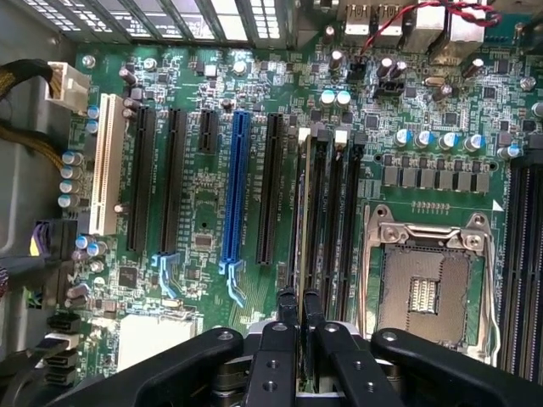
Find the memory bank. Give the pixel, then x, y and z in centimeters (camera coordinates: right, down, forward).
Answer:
[334, 213], at (3.8, 0.4, 19.8)

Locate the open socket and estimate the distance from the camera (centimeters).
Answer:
(429, 285), 19.5 centimeters

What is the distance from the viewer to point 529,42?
18.9cm

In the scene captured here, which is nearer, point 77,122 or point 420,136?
point 420,136

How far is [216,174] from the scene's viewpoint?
0.684 ft

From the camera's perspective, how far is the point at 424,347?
9.6cm

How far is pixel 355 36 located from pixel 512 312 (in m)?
0.18

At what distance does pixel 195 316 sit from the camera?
20.9 centimetres

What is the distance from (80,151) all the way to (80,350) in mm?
130

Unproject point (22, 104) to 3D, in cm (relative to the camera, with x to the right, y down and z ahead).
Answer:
(-14.2, -5.9, 18.9)

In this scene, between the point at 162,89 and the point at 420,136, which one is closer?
the point at 420,136

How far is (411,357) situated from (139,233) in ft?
0.54

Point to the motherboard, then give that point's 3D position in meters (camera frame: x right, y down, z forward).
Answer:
[204, 195], at (-0.041, -0.007, 0.209)

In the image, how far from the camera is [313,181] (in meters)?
0.20

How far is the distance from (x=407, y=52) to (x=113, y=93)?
18.5 cm

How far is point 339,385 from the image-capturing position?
8.1cm

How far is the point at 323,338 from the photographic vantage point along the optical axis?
0.10 metres

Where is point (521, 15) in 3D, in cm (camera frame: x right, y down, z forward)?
(13.8, -10.6, 18.2)

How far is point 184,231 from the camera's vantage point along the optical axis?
0.688 feet

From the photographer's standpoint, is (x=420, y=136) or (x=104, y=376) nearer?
(x=420, y=136)
